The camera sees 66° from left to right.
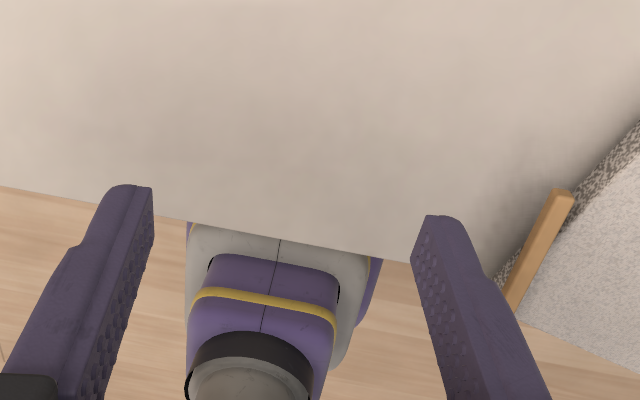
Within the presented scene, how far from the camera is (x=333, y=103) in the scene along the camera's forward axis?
26.2cm

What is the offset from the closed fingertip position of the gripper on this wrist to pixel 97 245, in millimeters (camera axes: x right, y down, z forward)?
(-38, 3, -29)

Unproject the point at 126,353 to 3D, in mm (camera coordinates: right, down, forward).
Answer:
(-622, 493, 1590)

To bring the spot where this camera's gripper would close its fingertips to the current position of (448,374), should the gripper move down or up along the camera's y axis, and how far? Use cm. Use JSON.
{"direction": "down", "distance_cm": 3.0}

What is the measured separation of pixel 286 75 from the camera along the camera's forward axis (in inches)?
10.10

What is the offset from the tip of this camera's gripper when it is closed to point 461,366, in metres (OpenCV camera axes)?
(0.036, 0.027, -0.031)

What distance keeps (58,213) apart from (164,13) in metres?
1.229

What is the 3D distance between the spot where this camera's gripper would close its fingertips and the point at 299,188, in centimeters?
16.4

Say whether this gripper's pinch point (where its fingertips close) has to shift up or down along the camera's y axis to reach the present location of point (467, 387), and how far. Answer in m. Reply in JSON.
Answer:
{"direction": "down", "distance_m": 0.030}

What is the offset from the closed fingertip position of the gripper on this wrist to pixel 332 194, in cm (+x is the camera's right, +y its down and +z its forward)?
(1.5, -1.0, 16.3)

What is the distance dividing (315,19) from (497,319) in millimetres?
182

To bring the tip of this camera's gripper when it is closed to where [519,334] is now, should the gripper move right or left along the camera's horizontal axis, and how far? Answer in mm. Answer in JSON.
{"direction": "right", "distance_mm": 48}

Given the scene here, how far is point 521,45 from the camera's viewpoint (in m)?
0.238

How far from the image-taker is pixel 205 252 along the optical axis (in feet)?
1.718

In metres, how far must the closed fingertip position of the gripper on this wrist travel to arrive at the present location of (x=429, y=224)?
0.036

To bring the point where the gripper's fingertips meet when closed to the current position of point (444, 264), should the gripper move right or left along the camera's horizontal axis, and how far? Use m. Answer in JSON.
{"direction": "right", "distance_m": 0.037}

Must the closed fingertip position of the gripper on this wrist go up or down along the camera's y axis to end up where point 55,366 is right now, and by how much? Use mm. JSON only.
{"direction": "down", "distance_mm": 20}

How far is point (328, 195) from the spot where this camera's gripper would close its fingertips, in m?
0.165

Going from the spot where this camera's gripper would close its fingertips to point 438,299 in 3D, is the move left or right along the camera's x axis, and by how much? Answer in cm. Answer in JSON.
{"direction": "right", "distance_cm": 3.5}

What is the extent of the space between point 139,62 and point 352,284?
0.340 metres
